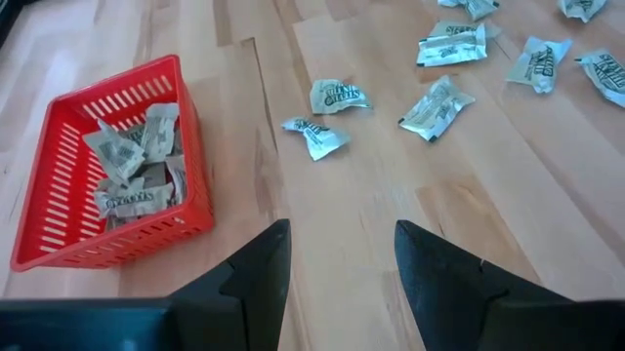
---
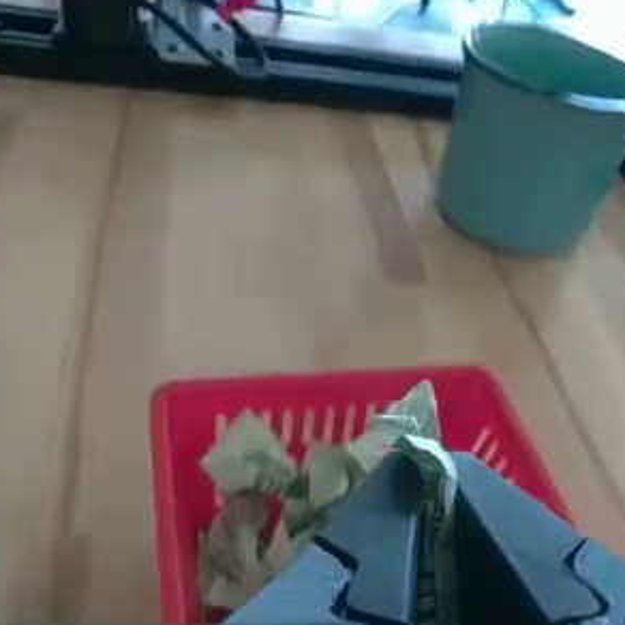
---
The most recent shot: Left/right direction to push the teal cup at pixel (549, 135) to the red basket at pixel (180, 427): left.
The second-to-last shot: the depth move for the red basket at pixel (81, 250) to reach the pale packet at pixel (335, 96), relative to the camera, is farther
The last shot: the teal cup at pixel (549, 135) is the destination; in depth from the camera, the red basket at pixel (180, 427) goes farther
